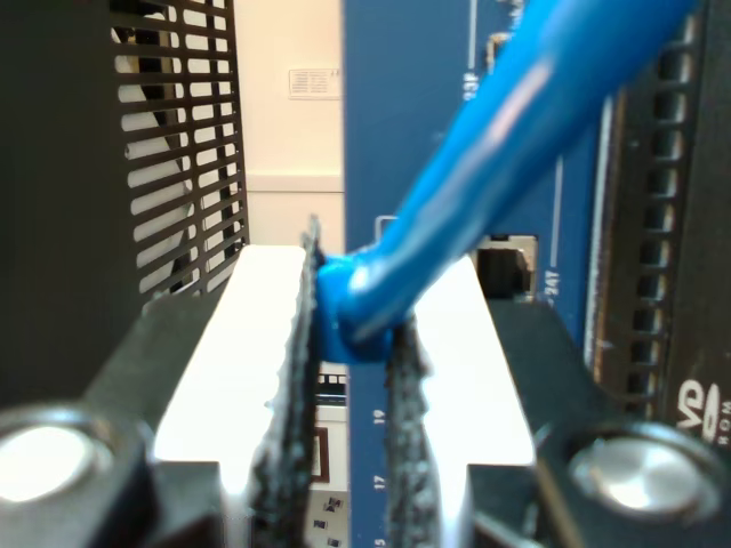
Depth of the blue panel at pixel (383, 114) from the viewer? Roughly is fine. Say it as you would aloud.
One hundred twenty-five millimetres
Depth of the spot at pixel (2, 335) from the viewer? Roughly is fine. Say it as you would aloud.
Two hundred eighty-two millimetres
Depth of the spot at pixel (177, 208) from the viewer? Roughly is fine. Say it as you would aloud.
Four hundred twenty-eight millimetres
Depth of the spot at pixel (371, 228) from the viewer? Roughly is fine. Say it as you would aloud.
One hundred thirty-one millimetres
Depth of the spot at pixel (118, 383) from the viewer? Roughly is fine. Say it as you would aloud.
Seventy-seven millimetres
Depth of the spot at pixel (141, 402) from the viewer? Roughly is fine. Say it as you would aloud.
Seventy-four millimetres
